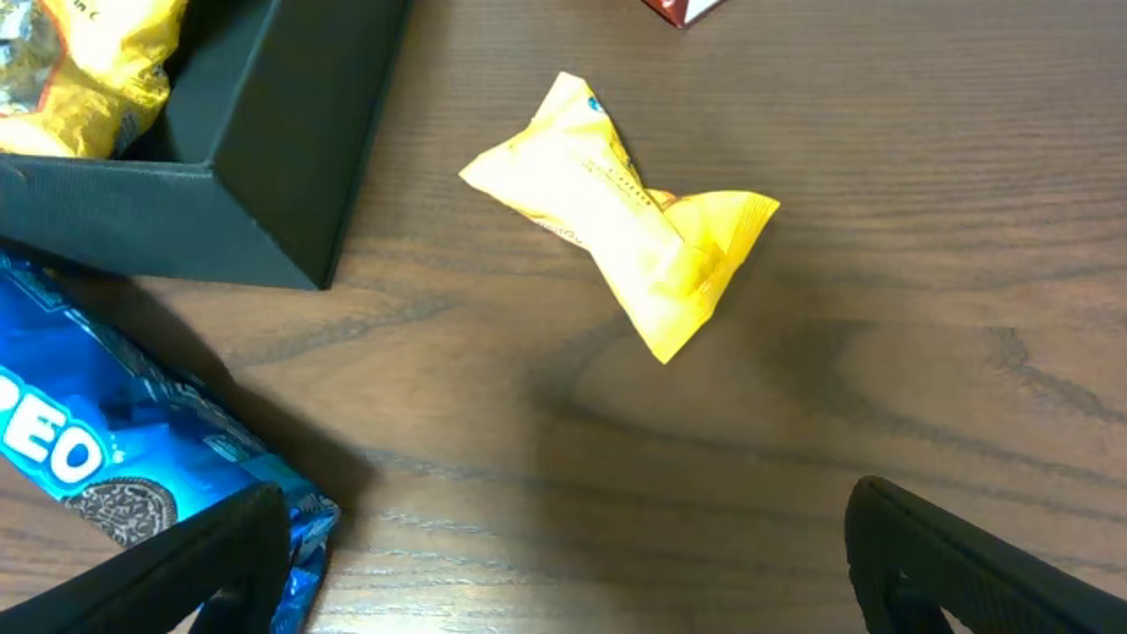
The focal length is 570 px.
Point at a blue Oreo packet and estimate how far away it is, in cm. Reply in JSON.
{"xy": [111, 430], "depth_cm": 16.6}
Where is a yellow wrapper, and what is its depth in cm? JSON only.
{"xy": [666, 243], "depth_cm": 18.6}
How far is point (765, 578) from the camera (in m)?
0.183
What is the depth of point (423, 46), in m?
0.276
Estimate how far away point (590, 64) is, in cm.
26.9
